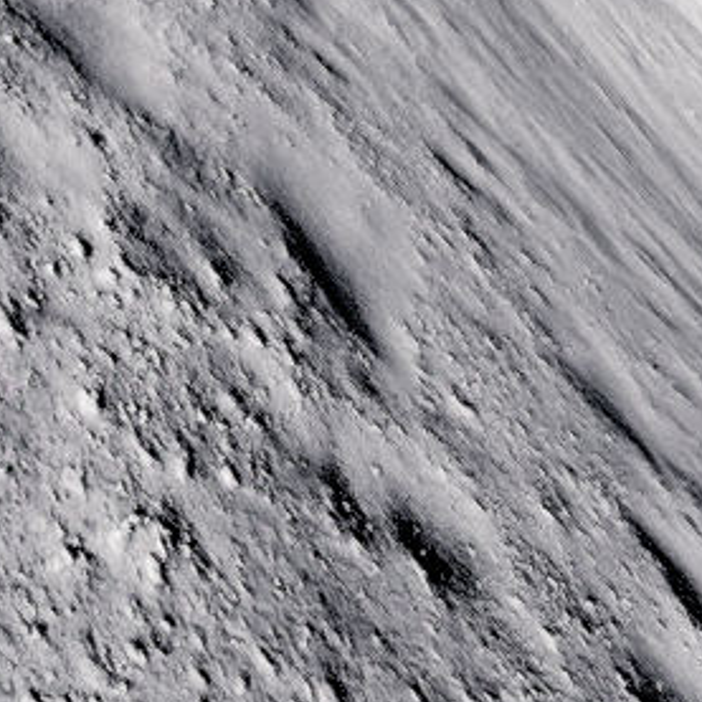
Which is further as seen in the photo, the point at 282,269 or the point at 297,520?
the point at 282,269

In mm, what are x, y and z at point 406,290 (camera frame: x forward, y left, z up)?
(4649, -278, 363)

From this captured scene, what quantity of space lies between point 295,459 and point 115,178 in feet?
4.34

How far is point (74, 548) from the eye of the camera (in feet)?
7.11

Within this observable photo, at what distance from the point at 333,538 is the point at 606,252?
651 centimetres

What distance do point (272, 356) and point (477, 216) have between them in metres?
3.53

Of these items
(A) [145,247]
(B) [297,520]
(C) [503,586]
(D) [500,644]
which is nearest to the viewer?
(B) [297,520]

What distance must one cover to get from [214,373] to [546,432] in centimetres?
235

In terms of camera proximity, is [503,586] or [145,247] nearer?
[145,247]

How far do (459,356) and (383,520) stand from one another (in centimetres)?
154

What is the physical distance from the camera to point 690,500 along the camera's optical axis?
18.9ft

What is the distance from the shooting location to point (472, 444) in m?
4.14

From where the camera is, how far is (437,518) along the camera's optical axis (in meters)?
3.56

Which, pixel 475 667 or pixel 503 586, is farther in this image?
pixel 503 586

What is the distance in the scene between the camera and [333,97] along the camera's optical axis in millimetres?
5828

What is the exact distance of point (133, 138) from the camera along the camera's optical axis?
3.51 metres

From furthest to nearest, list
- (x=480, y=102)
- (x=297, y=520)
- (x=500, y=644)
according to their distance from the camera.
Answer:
1. (x=480, y=102)
2. (x=500, y=644)
3. (x=297, y=520)

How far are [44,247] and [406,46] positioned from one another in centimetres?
675

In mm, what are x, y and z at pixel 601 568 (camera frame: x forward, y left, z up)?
(4331, -1061, -908)

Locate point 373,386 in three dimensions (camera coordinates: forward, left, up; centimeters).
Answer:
(380, -7, -12)

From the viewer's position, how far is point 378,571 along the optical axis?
3.09 m

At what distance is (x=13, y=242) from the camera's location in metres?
2.59

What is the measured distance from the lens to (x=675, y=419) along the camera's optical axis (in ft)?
21.8
